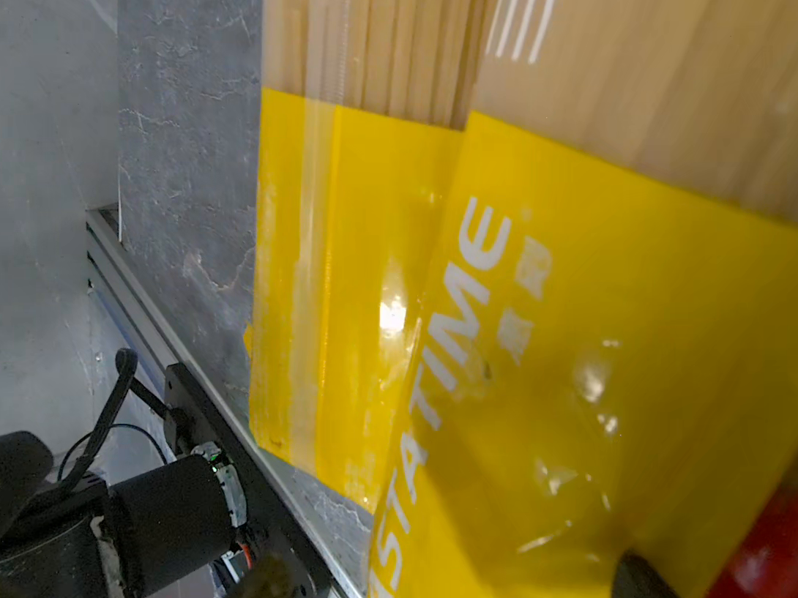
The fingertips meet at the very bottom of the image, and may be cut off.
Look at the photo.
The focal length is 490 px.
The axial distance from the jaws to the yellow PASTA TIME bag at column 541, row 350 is 1.5 cm.
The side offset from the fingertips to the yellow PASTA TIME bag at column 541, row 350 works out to 1.5 cm to the right.
